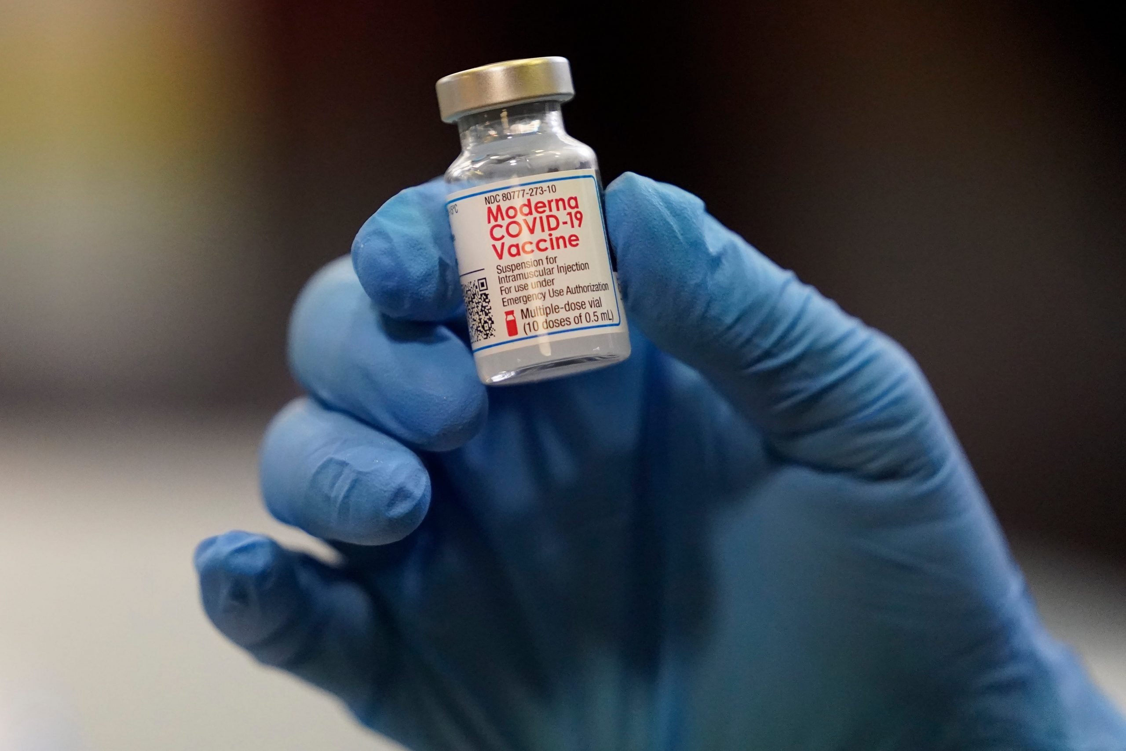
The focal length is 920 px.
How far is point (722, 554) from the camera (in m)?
0.181
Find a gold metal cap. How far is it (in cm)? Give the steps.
Location: (503, 86)
Opposite edges: (438, 98), (570, 73)
Apparent size = √((570 − 438)² + (98 − 73)²) = 134 px
Real size ≈ 2.0 cm
Distance = focal length × real size ÷ apparent size = 920 × 2.0 ÷ 134 = 13.7 cm
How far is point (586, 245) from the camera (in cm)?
13.6
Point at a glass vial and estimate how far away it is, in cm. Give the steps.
Location: (529, 226)
Opposite edges: (500, 64), (554, 377)
Apparent size = √((554 − 500)² + (377 − 64)²) = 318 px
Real size ≈ 4.7 cm
Distance = focal length × real size ÷ apparent size = 920 × 4.7 ÷ 318 = 13.6 cm
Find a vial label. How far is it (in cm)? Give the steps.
Location: (534, 260)
Opposite edges: (513, 179), (554, 339)
Apparent size = √((554 − 513)² + (339 − 179)²) = 165 px
Real size ≈ 2.4 cm
Distance = focal length × real size ÷ apparent size = 920 × 2.4 ÷ 165 = 13.4 cm
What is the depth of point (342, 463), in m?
0.157
